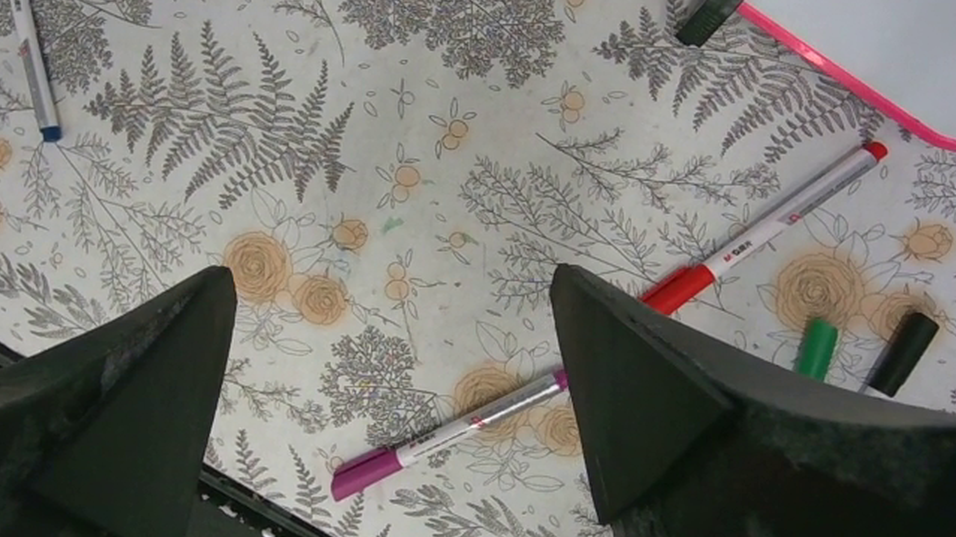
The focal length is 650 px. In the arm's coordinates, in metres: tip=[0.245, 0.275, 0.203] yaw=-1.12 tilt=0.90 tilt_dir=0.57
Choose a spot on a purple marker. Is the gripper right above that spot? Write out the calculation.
Purple marker: pixel (377, 464)
Going straight down, the gripper lands at: (450, 243)
Gap right in the image ~ -0.039 m
Gap up in the image ~ -0.117 m
Image right, in the arm's axes = (cos(yaw), sin(yaw)) = (cos(-1.12), sin(-1.12)) = (0.436, -0.900)
Image up, in the arm's axes = (-sin(yaw), cos(yaw)) = (0.900, 0.436)
Move = gap right * image right + gap up * image up = -0.039 * (0.436, -0.900) + (-0.117) * (0.900, 0.436) = (-0.122, -0.016) m
Goal = tip + move = (0.245, 0.275) + (-0.122, -0.016) = (0.123, 0.259) m
Length of the move = sqrt((-0.122)**2 + (-0.016)**2) = 0.123 m
Lined up (within 0.02 m)? 0.123 >= 0.02, so no
